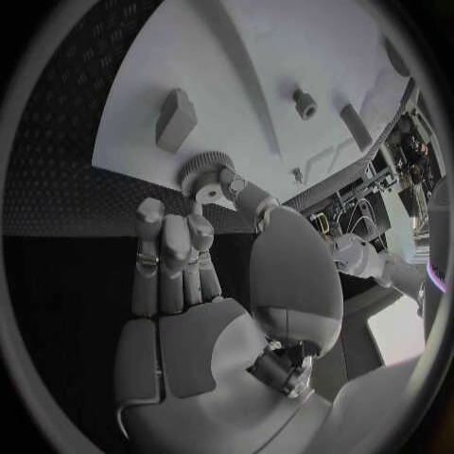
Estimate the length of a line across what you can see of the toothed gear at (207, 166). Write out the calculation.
Actual span ~ 4.9 cm
Edge pixels: (181, 183), (227, 155)
Apparent span = sqrt((227 - 181)**2 + (183 - 155)**2) = 54 px
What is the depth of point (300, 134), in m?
0.11
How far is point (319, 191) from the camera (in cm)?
39.9
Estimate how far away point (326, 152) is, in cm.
15.4
